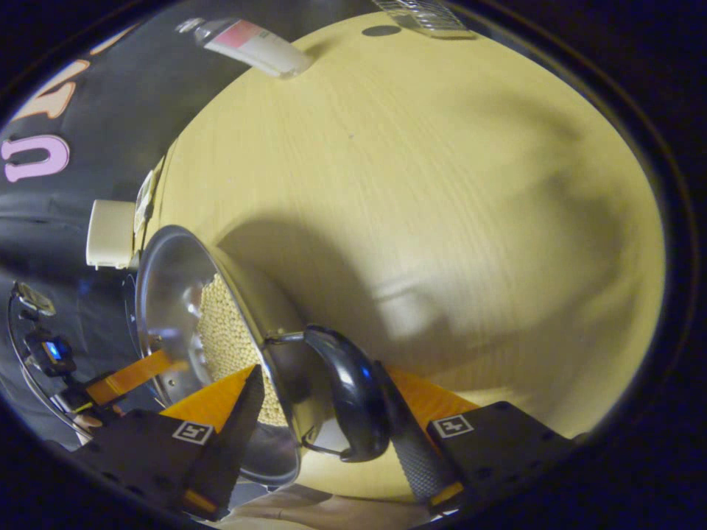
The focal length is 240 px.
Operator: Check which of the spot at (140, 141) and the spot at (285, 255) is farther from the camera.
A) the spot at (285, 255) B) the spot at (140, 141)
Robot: B)
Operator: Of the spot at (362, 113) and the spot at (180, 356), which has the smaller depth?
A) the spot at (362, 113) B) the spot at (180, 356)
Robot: A)
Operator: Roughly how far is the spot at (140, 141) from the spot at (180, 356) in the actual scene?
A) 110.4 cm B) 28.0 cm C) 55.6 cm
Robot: C)
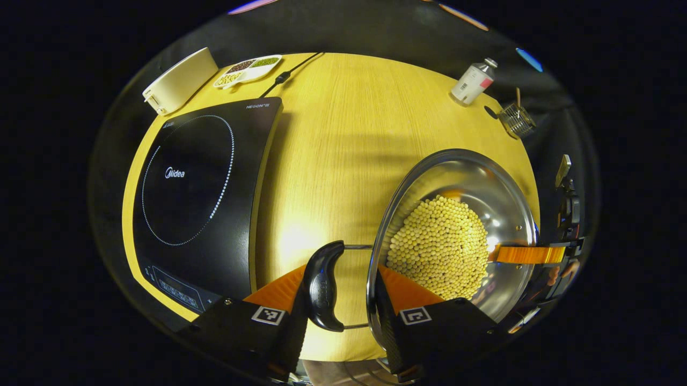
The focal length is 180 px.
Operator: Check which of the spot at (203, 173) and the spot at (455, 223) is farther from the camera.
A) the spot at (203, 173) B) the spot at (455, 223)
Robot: B)
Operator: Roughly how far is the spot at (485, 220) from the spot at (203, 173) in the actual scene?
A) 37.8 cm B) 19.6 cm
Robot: A)
